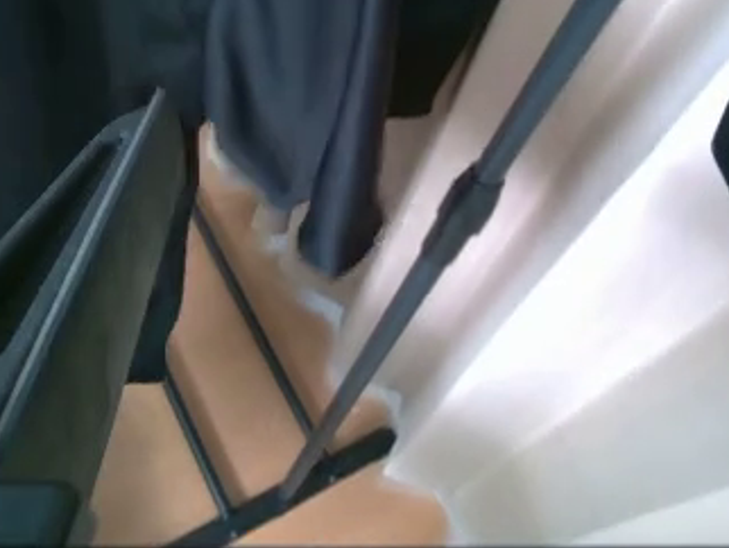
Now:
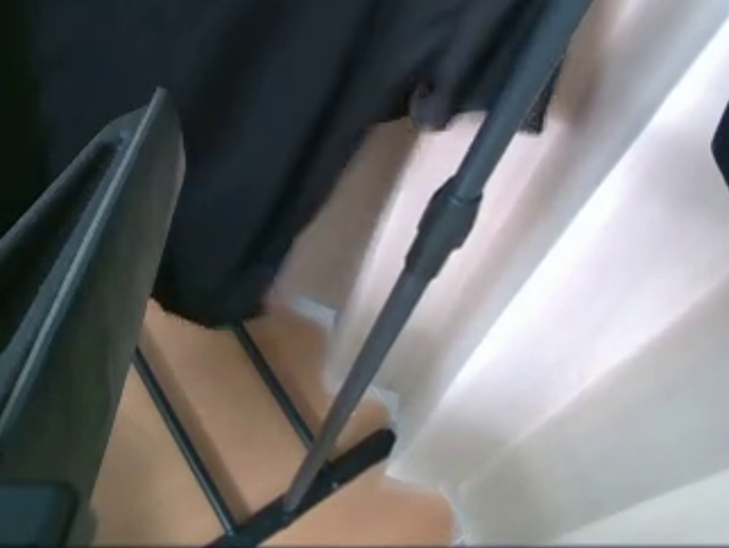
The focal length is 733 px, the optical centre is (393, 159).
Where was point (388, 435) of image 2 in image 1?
[388, 435]
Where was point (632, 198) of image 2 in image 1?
[643, 216]
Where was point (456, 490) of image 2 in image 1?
[452, 495]
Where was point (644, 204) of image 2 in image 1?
[659, 218]
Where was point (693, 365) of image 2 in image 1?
[698, 385]
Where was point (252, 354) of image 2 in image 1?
[259, 340]
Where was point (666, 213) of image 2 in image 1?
[681, 229]
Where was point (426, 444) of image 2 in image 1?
[425, 447]
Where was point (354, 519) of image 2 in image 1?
[349, 516]
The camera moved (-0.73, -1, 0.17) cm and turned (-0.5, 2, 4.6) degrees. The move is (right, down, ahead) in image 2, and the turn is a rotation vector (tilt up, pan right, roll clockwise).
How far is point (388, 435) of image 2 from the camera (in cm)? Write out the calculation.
In image 1: (388, 435)
Lens distortion: small
Corrected for the turn = (388, 435) rotated by (0.5, -2, -4.6) degrees = (384, 428)
Shift in y = 428 − 435 = -7 px, too small to triangulate
Depth ≈ 118.7 cm
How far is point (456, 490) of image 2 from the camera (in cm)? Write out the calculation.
In image 1: (452, 495)
Lens distortion: small
Corrected for the turn = (452, 495) rotated by (0.5, -2, -4.6) degrees = (452, 482)
Shift in y = 482 − 490 = -8 px, too small to triangulate
Depth ≈ 114.6 cm
